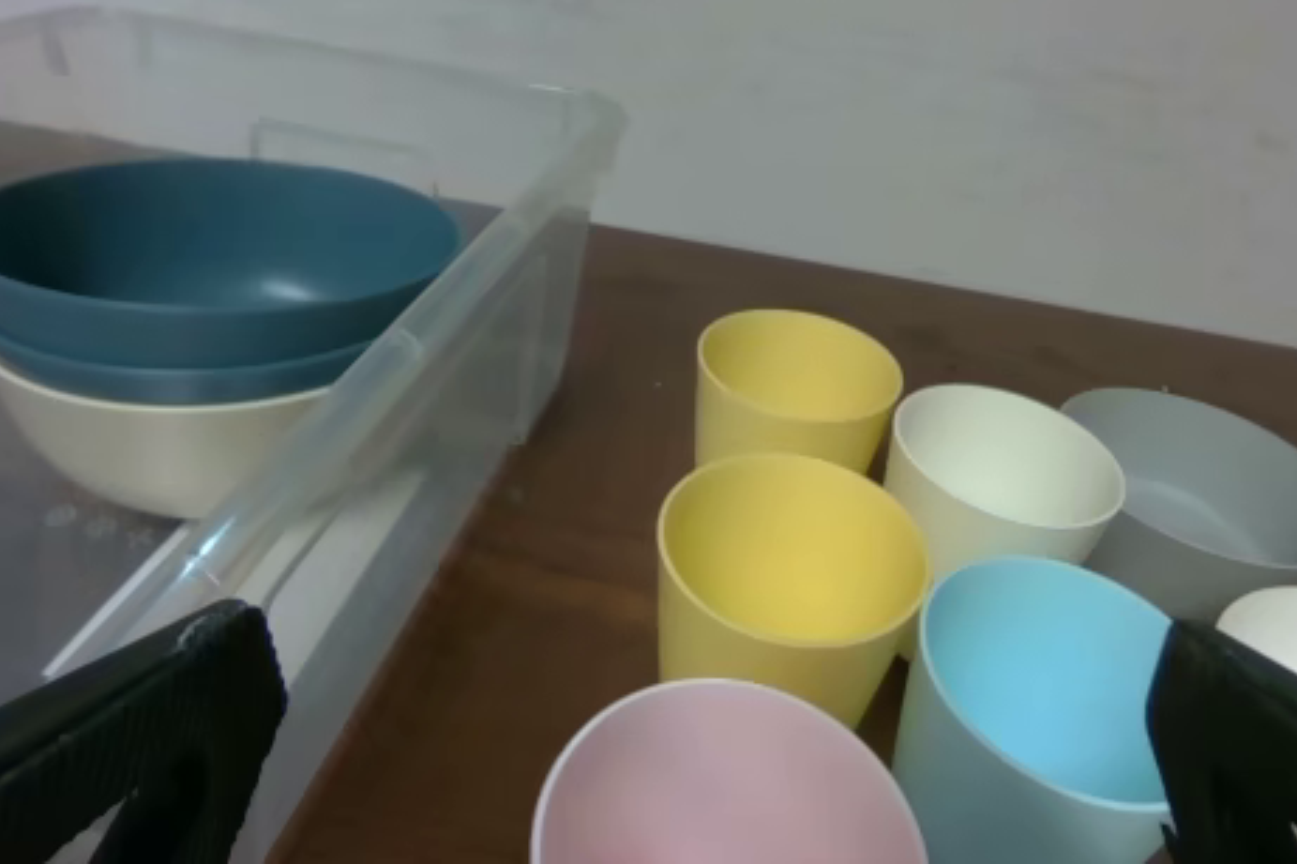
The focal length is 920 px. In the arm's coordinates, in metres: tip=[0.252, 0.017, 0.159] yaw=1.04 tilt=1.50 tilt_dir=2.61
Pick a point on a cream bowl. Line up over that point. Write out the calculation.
Cream bowl: pixel (105, 437)
Where the gripper would land: below the image
Gap right in the image: about -0.177 m
Gap up in the image: about 0.166 m
Image right, in the arm's axes = (cos(yaw), sin(yaw)) = (cos(1.04), sin(1.04)) = (0.506, 0.862)
Image up, in the arm's axes = (-sin(yaw), cos(yaw)) = (-0.862, 0.506)
Move = gap right * image right + gap up * image up = -0.177 * (0.506, 0.862) + 0.166 * (-0.862, 0.506) = (-0.233, -0.069) m
New position = tip + move = (0.252, 0.017) + (-0.233, -0.069) = (0.019, -0.052) m
Distance to move = sqrt((-0.233)^2 + (-0.069)^2) = 0.243 m
Lined up already (within 0.02 m)? 0.243 >= 0.02, so no
